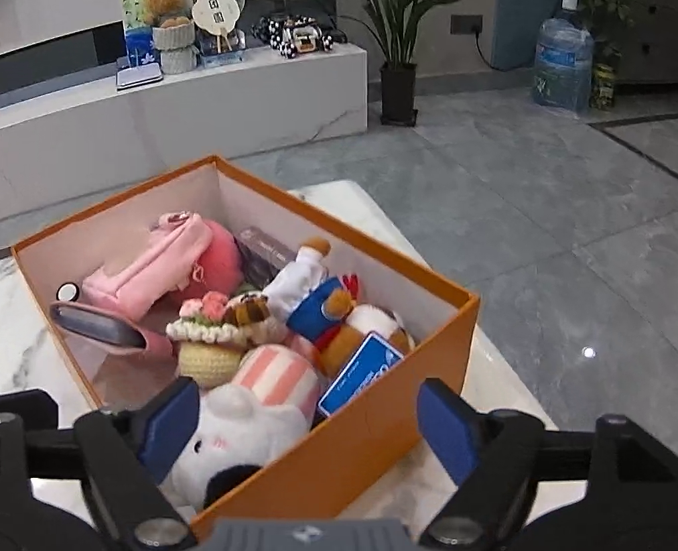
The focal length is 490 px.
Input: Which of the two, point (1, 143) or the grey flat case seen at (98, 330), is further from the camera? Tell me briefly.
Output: Point (1, 143), it's more distant.
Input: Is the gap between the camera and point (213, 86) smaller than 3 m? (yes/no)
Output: Yes
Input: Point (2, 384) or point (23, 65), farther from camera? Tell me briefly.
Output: Point (23, 65) is the more distant one.
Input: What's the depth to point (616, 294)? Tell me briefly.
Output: Roughly 1.07 m from the viewpoint.
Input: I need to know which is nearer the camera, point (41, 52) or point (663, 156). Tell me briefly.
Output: That would be point (41, 52).
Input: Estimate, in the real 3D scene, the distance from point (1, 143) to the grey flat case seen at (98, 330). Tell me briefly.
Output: Estimated: 1.34 m.
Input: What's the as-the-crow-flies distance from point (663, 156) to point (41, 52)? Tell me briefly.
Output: The distance is about 2.35 m.
